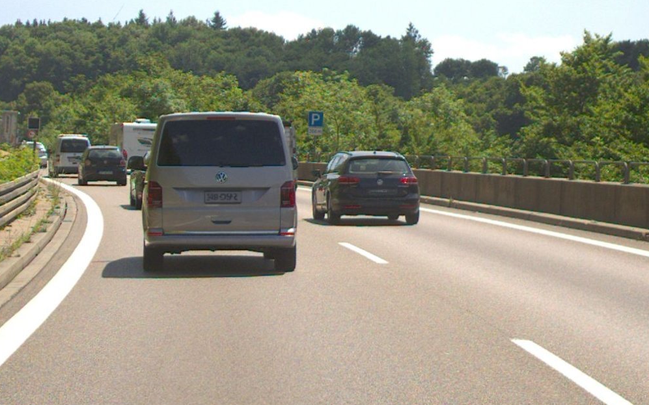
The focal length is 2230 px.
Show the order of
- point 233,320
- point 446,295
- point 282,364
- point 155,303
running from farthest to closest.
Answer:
point 446,295, point 155,303, point 233,320, point 282,364

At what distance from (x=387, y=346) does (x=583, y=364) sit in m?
2.11

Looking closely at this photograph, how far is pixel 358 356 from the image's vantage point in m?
16.1

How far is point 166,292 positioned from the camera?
23044mm

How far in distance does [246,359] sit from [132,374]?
115cm

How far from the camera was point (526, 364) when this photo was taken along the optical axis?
1570cm

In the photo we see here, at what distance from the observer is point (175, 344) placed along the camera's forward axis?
1715 centimetres

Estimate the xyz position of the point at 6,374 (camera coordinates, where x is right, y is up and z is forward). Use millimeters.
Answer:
(-2106, -1137, 14775)

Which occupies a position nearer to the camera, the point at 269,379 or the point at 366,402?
the point at 366,402

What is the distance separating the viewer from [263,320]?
1953 centimetres

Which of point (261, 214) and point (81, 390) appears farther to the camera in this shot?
point (261, 214)

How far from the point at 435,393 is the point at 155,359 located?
289 centimetres

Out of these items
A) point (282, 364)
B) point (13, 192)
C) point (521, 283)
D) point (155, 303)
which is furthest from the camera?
point (13, 192)

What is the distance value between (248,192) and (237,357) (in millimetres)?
9955

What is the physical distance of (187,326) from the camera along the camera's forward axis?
18.7 meters

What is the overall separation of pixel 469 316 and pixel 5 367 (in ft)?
19.0

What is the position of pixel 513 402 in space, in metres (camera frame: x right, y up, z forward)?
(1.13, -1.19, 13.39)

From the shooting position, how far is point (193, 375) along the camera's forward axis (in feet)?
48.6

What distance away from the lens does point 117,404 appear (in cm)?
1313

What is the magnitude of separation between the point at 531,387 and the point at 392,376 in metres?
0.99

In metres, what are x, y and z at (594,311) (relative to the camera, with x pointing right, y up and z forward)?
(2.49, -1.00, 20.64)

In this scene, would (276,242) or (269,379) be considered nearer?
(269,379)

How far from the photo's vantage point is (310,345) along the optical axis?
55.8 ft
